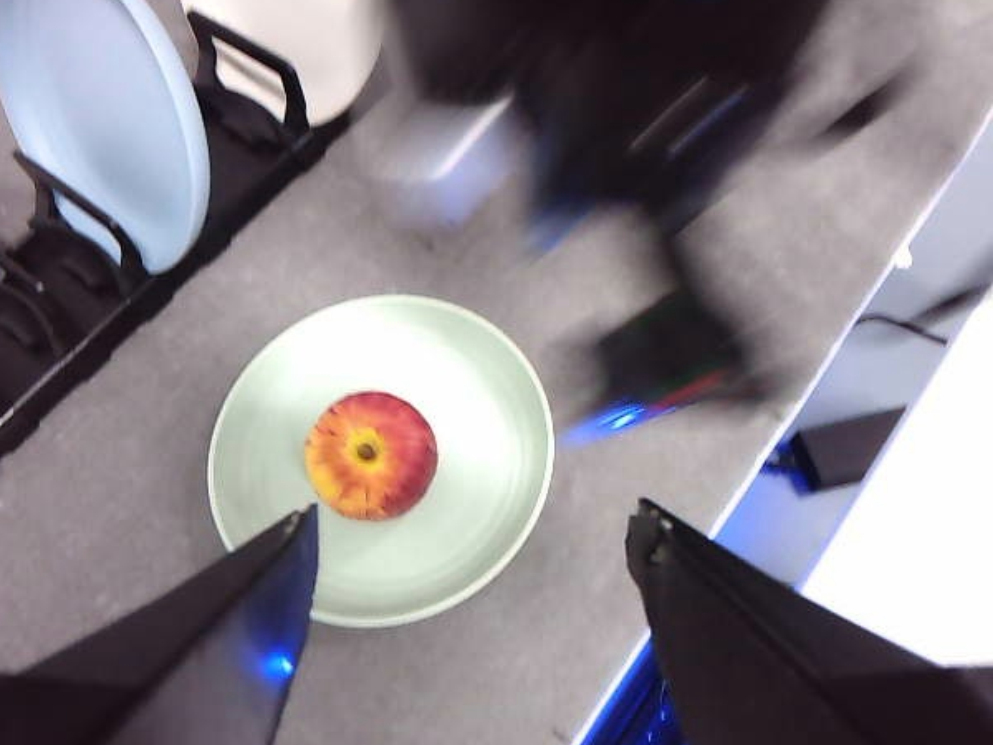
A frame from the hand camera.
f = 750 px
Which way, right or left, would I slide the gripper in a photo edit to move it away from the apple?
Answer: right
If I rotate the picture 90 degrees clockwise, is the gripper below or above the apple?
Answer: below
